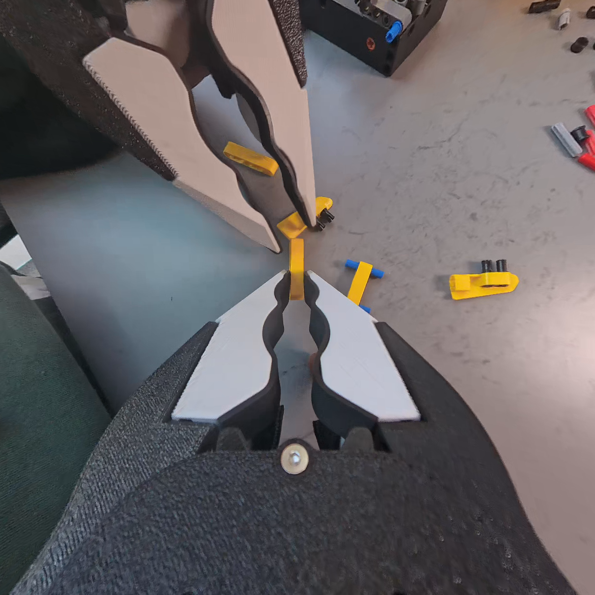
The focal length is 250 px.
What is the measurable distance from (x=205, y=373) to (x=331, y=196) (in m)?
0.138

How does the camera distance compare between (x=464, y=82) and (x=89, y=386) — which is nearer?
(x=89, y=386)

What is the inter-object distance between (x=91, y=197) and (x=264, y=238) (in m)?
0.146

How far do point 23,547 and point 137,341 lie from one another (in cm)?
9.7

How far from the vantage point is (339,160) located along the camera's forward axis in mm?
169

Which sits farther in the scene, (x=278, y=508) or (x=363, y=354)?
(x=363, y=354)

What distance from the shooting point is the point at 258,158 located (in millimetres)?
166

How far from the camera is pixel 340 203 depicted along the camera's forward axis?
166mm

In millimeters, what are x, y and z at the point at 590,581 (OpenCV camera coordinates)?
(150, 145, 127)

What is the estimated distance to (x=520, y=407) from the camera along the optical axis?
0.461 feet

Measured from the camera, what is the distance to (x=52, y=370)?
0.443 ft

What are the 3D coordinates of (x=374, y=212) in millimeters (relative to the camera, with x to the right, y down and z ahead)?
(50, -55, 163)

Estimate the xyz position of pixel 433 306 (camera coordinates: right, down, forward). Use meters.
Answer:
(0.083, 0.006, 0.152)

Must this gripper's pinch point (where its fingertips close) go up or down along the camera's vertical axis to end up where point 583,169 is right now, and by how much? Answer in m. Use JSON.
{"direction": "up", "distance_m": 0.065}

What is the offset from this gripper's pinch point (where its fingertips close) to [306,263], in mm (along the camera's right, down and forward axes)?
(6, -8, 10)

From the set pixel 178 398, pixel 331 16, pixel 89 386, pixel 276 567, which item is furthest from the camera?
pixel 331 16

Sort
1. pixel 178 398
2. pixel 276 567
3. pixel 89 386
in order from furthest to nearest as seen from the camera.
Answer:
pixel 89 386 → pixel 178 398 → pixel 276 567

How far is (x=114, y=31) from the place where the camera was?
0.271 feet

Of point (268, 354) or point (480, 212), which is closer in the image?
point (268, 354)

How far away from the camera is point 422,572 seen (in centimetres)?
3.8

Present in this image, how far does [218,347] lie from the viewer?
8.3 cm

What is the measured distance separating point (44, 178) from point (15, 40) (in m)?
0.159

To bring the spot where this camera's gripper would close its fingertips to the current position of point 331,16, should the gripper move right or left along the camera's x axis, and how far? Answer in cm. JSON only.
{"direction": "right", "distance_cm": 2.2}

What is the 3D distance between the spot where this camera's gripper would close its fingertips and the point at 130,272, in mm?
117

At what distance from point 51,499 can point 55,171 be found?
0.213 meters

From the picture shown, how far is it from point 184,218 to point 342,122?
128 mm

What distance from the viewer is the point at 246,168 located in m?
0.175
